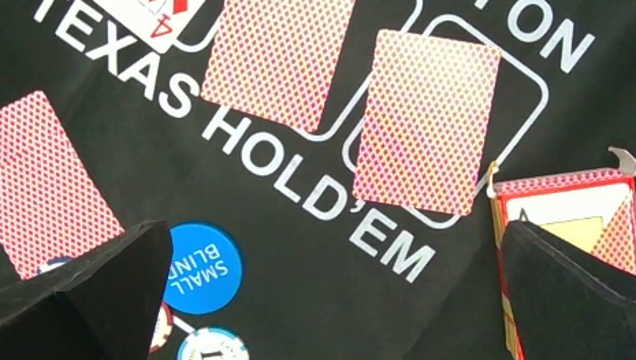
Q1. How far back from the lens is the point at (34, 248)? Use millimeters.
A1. 330

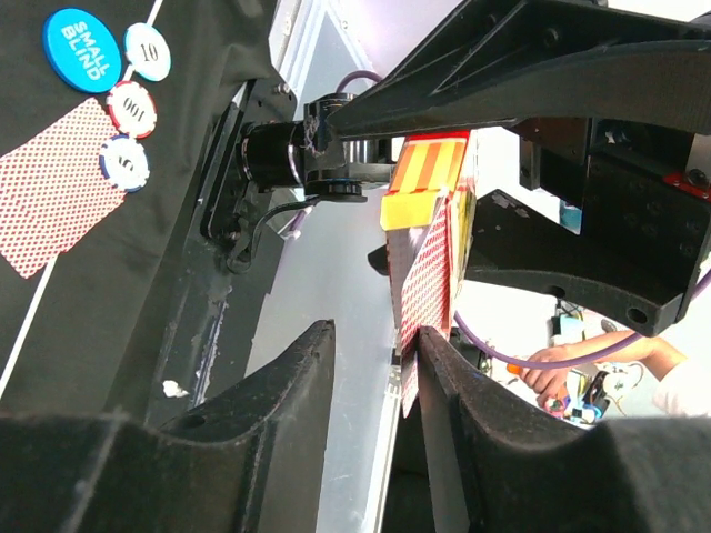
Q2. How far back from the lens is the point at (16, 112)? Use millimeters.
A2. 288

